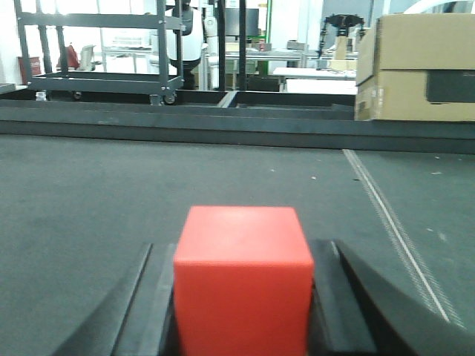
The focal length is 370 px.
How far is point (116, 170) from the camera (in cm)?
82.3
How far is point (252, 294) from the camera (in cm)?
8.6
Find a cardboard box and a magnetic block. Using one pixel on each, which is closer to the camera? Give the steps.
Cardboard box: pixel (415, 70), depth ≈ 89.1 cm
Magnetic block: pixel (243, 285), depth ≈ 8.5 cm
Depths: 8.5 < 89.1
Closer to the camera: magnetic block
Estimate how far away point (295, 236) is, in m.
0.098
